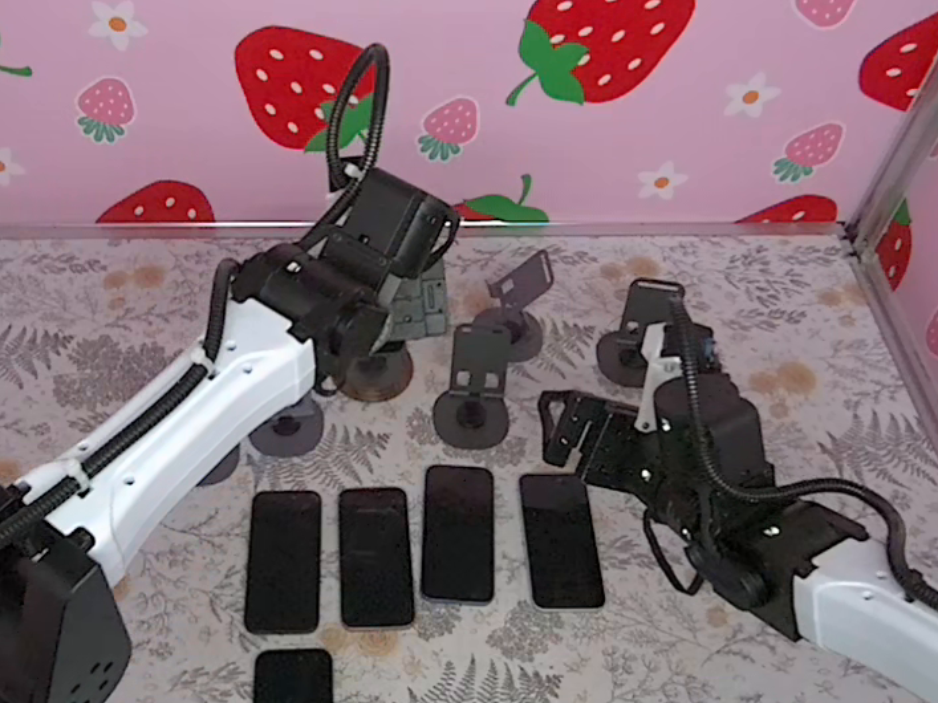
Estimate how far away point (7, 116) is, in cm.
113.0
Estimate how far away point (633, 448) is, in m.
0.756
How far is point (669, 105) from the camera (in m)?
1.130
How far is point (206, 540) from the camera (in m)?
0.969
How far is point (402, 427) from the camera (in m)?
1.052
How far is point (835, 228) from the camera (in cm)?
127.4
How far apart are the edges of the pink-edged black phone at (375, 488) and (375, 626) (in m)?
0.138
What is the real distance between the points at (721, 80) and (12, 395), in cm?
88.2
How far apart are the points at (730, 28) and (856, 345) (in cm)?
39.4
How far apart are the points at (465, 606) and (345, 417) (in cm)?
24.6
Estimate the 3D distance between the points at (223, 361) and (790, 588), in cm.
37.3
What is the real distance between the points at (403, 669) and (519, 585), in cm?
14.0
